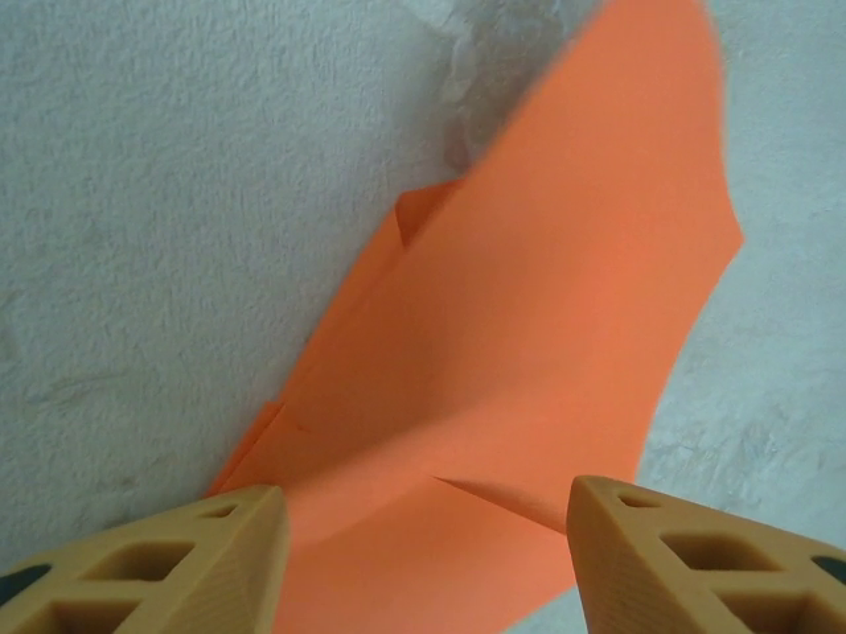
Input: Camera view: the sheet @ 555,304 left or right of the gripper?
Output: Right
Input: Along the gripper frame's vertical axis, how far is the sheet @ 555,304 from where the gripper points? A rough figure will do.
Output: Up: 0.02 m
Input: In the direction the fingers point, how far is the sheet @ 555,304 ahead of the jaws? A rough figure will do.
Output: 0.04 m
